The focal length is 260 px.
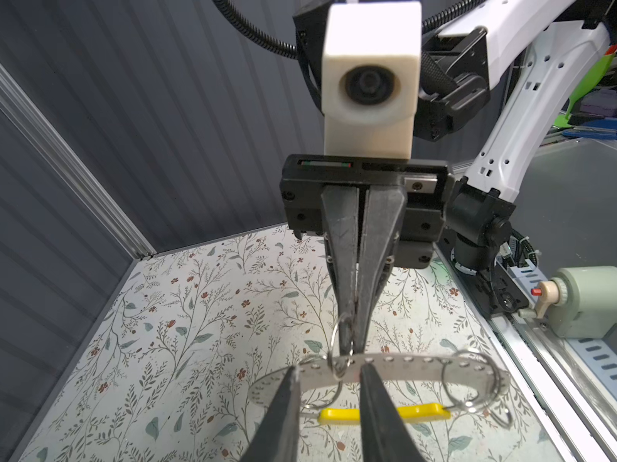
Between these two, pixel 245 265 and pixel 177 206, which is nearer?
pixel 245 265

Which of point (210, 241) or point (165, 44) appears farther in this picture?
point (210, 241)

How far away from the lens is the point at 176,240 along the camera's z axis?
77.7 centimetres

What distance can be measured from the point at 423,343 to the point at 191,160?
60.5 centimetres

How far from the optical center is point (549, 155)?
1.988ft

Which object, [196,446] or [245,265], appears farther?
[245,265]

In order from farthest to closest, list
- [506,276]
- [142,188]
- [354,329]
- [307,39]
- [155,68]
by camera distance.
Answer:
[142,188]
[155,68]
[506,276]
[307,39]
[354,329]

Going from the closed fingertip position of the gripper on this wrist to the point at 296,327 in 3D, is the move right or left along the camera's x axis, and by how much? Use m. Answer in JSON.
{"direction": "left", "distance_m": 0.025}

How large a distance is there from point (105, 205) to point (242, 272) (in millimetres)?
397

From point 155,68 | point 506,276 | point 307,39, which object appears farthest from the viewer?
point 155,68

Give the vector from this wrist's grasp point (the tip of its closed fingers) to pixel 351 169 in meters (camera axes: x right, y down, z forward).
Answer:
(0.019, -0.085, 0.059)

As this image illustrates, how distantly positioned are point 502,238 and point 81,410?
0.698m

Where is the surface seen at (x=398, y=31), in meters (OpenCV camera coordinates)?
(0.032, -0.066, 0.089)

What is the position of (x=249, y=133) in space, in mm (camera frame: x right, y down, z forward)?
(-131, -208, 605)

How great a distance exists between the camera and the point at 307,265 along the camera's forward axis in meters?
0.547

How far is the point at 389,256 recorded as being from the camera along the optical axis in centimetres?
13.8

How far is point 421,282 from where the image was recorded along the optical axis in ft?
1.459

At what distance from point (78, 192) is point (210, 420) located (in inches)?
22.72

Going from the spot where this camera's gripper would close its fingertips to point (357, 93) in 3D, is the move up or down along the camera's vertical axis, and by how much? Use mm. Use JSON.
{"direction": "up", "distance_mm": 103}

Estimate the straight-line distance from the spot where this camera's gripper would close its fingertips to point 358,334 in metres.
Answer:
0.026

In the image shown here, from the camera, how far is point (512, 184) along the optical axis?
1.059 ft

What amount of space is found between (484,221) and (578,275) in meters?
0.117

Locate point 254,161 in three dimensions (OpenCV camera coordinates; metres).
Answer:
(-0.129, -0.158, 0.645)

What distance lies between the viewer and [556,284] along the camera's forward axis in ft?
0.989

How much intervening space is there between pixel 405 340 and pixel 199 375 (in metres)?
0.331

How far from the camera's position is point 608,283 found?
274 mm

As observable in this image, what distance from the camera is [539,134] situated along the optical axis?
0.304 m
